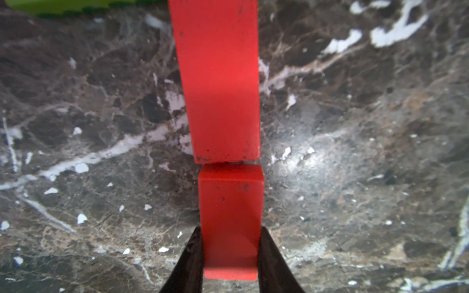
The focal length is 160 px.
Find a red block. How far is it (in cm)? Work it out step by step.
Pixel: (230, 184)
Endpoints: (200, 220), (261, 222)
Size in the image = sqrt((261 - 200)^2 + (222 - 220)^2) = 61 px
True size: about 2.9 cm
Distance from the camera = focal length * true size / size in the image = 160 * 2.9 / 61 = 7.6 cm
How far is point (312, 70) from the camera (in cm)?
7.3
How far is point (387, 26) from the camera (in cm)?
6.7
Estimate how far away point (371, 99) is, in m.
0.08
